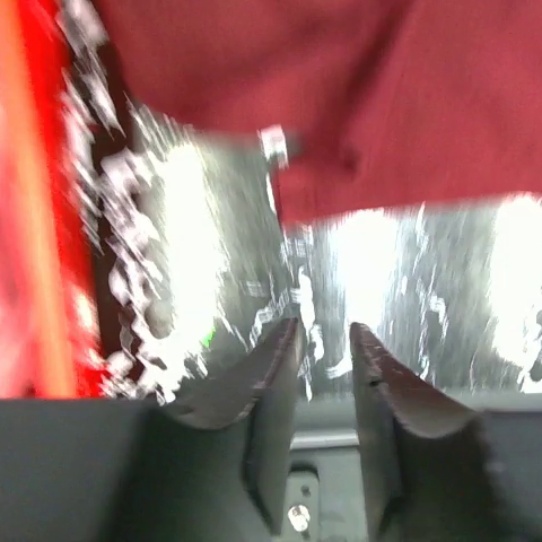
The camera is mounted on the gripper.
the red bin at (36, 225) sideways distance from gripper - Left: 117 mm
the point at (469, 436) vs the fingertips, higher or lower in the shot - Lower
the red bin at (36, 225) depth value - 176 mm
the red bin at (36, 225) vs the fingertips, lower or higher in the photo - Higher
